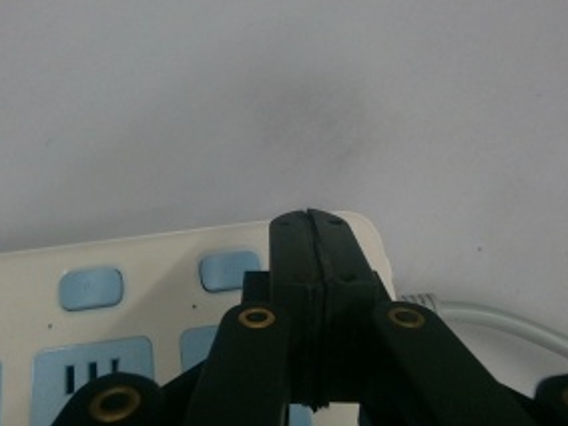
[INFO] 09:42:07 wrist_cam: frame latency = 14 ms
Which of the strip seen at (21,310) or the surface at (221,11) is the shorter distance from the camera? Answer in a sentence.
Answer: It looks like the strip seen at (21,310) is nearer.
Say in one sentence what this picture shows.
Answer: The picture shows a black gripper over a cream and blue power strip on a whitish surface.
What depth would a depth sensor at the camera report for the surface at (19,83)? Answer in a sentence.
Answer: It's about 7 inches away.
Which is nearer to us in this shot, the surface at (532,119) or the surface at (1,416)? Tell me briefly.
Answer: the surface at (1,416)
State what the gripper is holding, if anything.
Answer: The gripper's fingers are closed together with nothing visible between them.
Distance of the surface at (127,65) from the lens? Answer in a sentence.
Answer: I'd estimate 8 inches.
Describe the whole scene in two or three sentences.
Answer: A cream-colored power strip with light blue buttons and sockets lies on a plain, pale surface, with a light-colored cord coming out of its right end. A dark gripper with brass-colored rings at its joints reaches in from the bottom of the view, in front of the strip.
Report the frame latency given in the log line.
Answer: 14 ms
